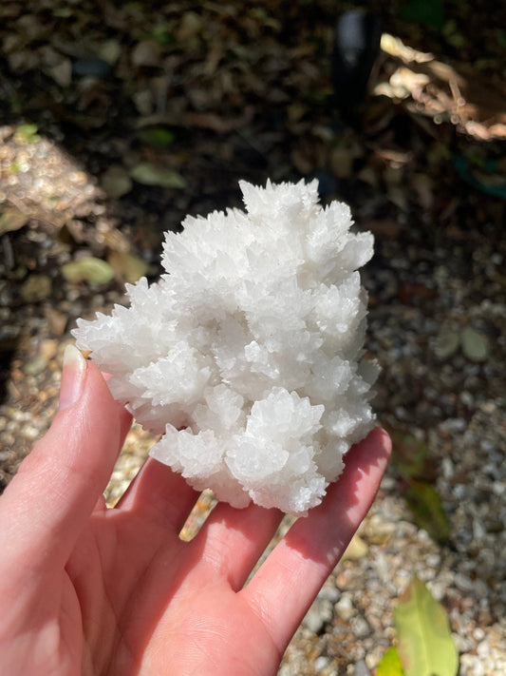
### Width of the green leaf seen at x=428, y=510 please.
1.4 inches

### closest to cam between the green leaf seen at x=428, y=510 and the fallen leaf seen at x=157, y=176?
the green leaf

### how long is the thing, the fallen leaf seen at x=157, y=176
3.1 inches

